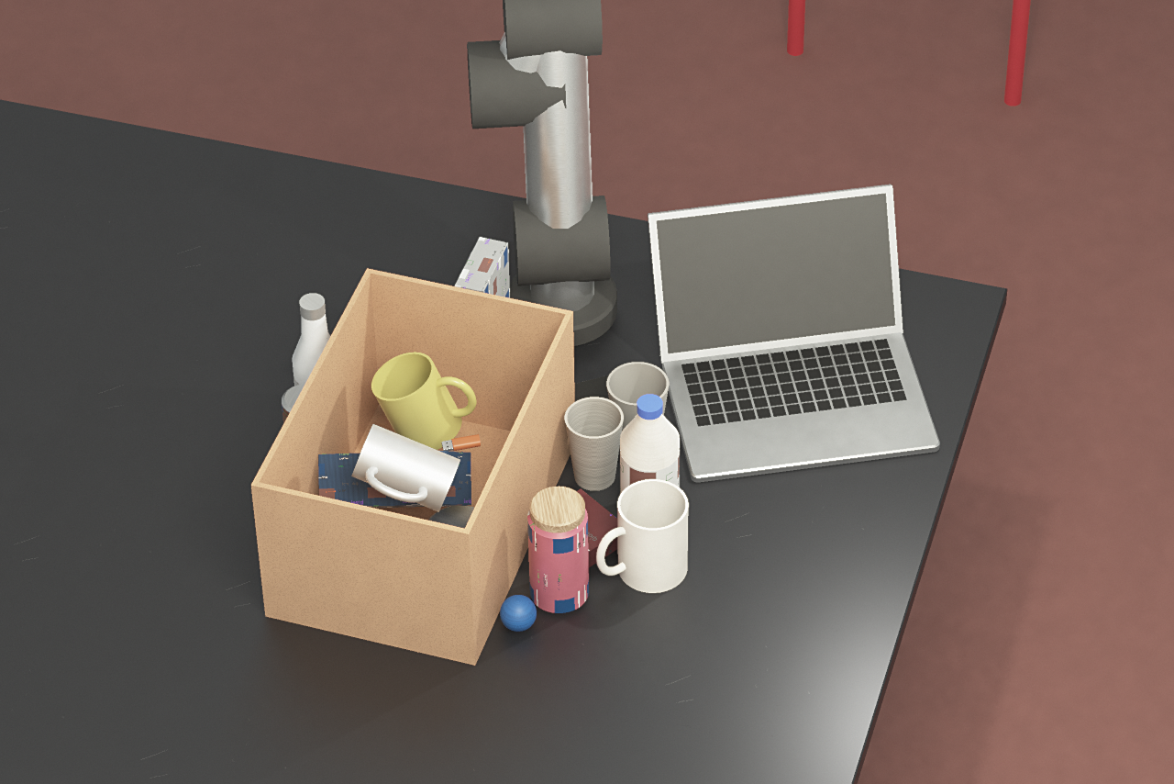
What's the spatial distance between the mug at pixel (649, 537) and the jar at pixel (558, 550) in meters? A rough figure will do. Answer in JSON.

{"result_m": 0.1}

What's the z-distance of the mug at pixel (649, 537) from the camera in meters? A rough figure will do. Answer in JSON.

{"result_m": 4.1}

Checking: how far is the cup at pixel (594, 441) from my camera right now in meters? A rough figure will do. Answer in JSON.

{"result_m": 4.2}

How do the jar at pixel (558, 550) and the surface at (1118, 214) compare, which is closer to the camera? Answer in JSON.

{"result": "jar at pixel (558, 550)"}

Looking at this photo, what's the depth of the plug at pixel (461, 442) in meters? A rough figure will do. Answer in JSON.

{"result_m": 4.2}

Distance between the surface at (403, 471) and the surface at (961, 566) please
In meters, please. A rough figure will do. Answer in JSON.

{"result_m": 1.3}

